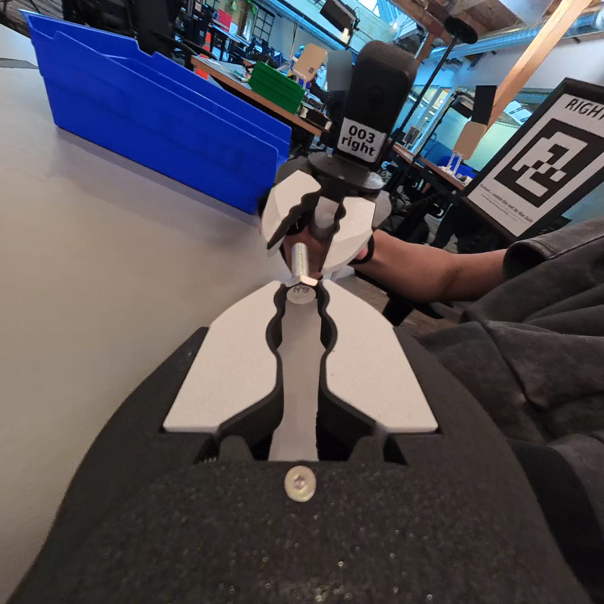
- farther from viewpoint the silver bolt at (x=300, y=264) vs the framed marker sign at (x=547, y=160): The framed marker sign.
